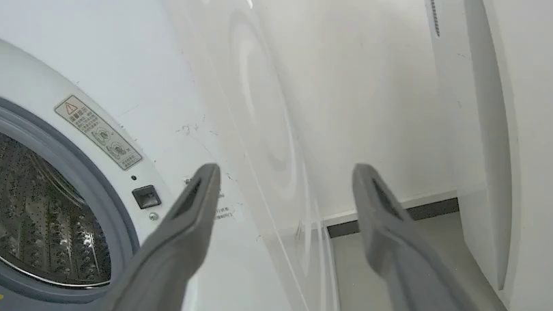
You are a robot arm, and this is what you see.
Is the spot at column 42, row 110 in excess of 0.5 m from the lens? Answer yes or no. no
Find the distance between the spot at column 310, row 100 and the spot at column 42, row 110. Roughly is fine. About 0.57 m apart.
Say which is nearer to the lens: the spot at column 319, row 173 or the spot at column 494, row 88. The spot at column 494, row 88 is nearer the lens.
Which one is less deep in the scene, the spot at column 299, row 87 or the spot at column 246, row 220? The closer one is the spot at column 246, row 220.
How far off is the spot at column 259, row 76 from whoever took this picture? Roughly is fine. 0.53 m from the camera.
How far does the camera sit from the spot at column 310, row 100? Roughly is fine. It's roughly 0.79 m from the lens.
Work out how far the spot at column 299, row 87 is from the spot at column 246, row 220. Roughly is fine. Approximately 0.52 m.
